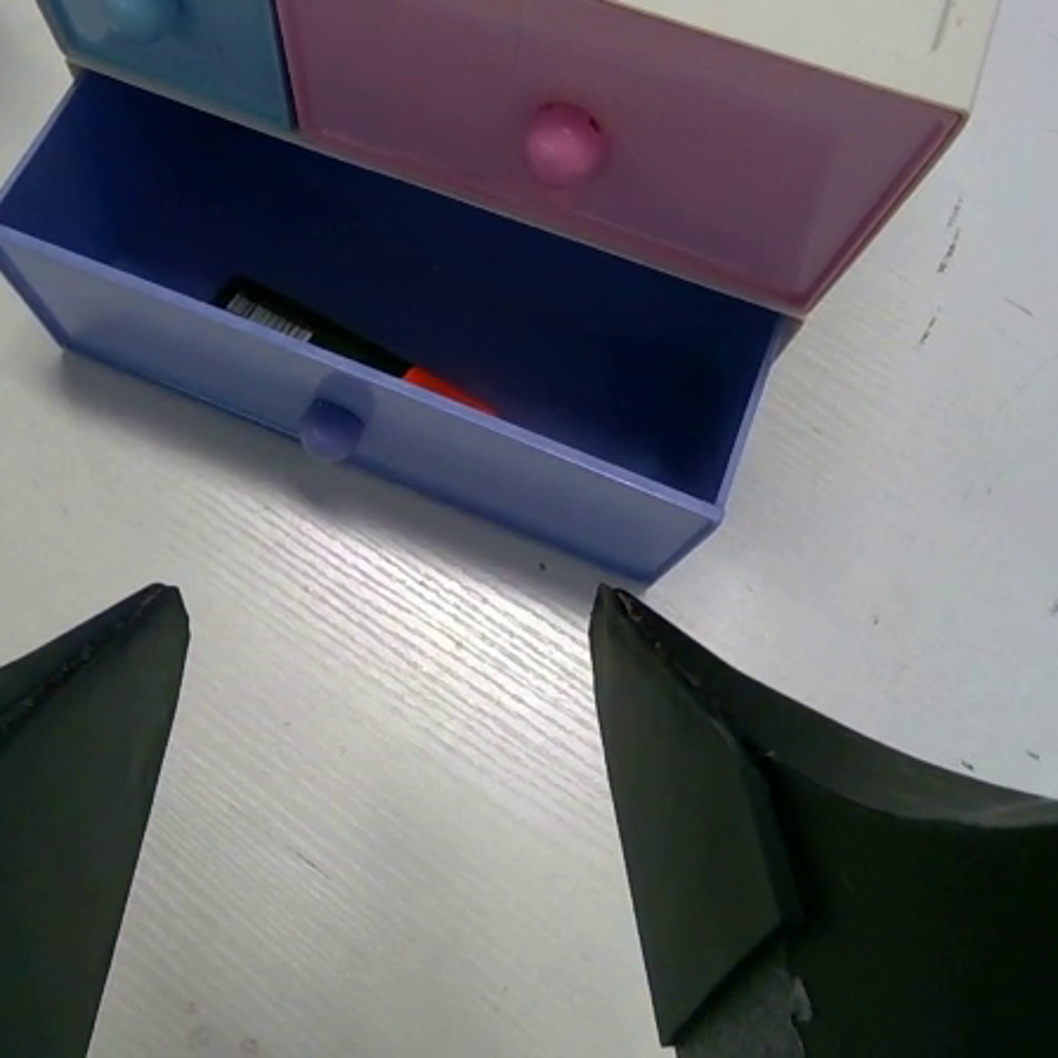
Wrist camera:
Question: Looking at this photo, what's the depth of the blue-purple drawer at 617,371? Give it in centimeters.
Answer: Around 33.0 centimeters

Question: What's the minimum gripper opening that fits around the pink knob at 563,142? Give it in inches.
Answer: Around 0.7 inches

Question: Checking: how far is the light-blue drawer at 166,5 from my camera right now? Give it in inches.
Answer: Around 9.1 inches

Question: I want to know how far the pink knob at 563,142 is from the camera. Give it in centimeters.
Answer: Around 21.5 centimeters

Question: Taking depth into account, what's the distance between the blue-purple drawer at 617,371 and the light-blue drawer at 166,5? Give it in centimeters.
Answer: Around 18.4 centimeters

